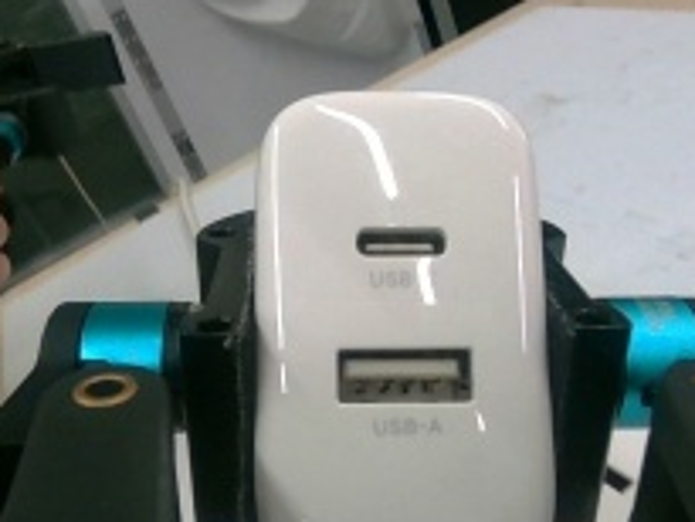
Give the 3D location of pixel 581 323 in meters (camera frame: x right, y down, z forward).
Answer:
(0.026, 0.007, 0.084)

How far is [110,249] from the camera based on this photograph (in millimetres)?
549

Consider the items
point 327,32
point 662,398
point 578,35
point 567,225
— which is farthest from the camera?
point 327,32

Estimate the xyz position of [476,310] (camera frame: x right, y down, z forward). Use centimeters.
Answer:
(1.5, 0.6, 8.7)

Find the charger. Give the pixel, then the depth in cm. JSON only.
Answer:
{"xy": [398, 340], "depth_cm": 8.6}

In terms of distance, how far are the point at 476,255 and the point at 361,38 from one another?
74.26 inches

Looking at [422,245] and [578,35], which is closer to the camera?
[422,245]

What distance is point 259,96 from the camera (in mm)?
1912

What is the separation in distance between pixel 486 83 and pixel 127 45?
141.0cm

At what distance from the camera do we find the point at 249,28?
1.840m

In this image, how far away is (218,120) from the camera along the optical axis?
189.3 centimetres

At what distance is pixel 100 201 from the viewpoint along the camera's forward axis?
2061mm

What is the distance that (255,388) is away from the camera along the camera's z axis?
86 mm

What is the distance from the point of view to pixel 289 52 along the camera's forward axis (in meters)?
1.901

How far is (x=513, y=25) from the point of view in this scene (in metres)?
0.634

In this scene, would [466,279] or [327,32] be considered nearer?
[466,279]

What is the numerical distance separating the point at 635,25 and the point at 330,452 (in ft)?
1.727
